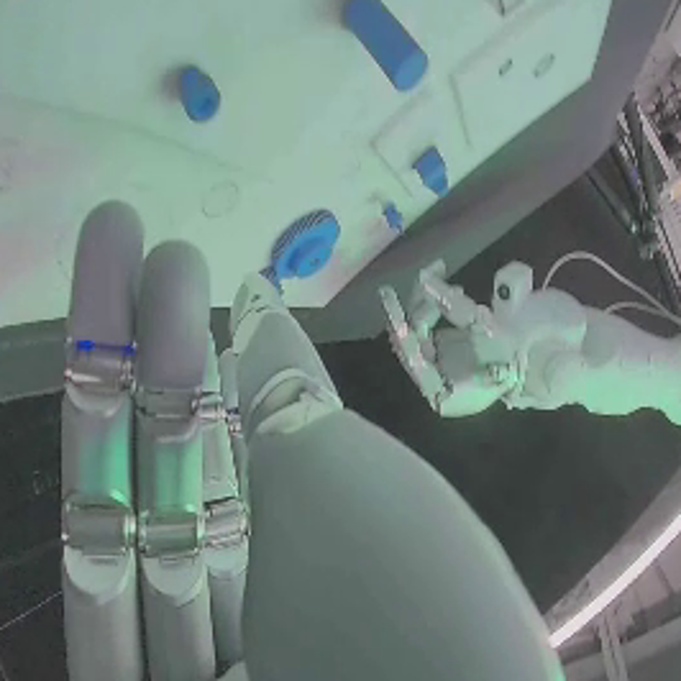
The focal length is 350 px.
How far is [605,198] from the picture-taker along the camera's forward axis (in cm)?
64.8

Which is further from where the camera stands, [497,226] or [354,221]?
[497,226]

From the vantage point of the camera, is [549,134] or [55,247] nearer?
[55,247]

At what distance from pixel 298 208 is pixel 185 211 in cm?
9.0

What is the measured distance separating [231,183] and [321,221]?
0.291 ft

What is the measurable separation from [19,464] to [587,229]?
1.25m

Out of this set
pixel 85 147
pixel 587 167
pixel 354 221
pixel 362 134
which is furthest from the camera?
pixel 587 167

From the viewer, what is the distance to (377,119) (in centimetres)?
21.8

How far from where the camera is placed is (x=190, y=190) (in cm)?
17.9

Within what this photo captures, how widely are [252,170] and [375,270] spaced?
0.952ft

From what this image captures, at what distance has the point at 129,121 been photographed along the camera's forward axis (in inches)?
4.87

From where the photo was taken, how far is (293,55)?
149 millimetres

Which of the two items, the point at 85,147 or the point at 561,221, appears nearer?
the point at 85,147

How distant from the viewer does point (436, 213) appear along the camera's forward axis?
1.373ft

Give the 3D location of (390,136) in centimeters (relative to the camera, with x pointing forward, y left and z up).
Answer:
(24.0, -3.6, 11.9)

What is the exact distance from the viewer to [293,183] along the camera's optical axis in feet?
0.75

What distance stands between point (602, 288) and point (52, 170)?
0.88 metres

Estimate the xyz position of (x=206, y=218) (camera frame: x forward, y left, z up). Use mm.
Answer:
(203, 81, 63)

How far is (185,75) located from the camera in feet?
0.39

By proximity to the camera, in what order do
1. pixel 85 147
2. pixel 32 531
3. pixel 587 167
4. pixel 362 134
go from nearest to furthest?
pixel 85 147 < pixel 362 134 < pixel 32 531 < pixel 587 167

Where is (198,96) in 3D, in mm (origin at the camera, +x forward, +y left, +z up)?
(120, 53, 79)

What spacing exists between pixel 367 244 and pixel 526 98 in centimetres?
20.2

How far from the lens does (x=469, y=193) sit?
419mm
